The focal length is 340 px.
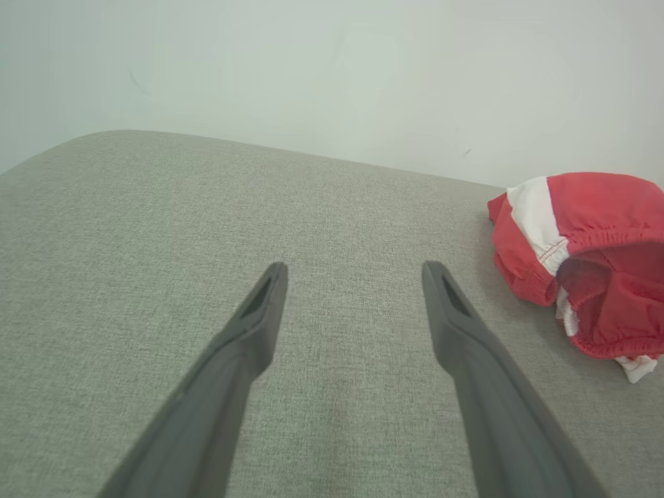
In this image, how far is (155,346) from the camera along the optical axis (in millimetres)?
190

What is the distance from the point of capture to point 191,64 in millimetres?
555

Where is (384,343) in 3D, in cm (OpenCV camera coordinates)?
(3.4, 6.0, 20.8)

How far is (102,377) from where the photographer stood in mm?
174

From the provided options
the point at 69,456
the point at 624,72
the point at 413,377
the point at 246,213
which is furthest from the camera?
the point at 624,72

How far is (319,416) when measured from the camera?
172 millimetres

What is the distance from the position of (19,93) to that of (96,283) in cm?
59.2

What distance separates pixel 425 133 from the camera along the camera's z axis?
1.994 feet

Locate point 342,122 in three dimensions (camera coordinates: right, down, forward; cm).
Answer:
(2.0, -22.4, 59.9)

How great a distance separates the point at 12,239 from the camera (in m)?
0.240

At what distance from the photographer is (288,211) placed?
12.10 inches

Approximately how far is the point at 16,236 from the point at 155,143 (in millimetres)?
205

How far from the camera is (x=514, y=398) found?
5.8 cm

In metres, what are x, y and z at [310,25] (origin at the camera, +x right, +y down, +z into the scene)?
(-0.031, -0.345, 0.525)

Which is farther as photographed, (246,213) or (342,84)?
(342,84)

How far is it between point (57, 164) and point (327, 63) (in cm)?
40.5

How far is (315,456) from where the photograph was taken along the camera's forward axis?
158 millimetres

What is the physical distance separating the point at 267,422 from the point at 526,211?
223 mm

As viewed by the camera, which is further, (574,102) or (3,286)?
(574,102)

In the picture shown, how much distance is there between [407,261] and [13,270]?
0.898 feet

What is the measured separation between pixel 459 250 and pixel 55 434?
29.5cm

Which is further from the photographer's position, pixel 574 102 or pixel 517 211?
pixel 574 102

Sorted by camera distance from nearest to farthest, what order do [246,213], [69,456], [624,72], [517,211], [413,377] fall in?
[69,456] < [413,377] < [517,211] < [246,213] < [624,72]
